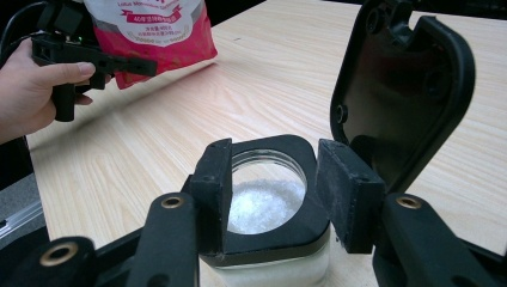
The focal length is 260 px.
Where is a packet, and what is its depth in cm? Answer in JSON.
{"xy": [157, 30], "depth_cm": 33.5}
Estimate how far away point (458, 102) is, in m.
0.065
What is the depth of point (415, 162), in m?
0.081
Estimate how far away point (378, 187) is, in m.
0.069
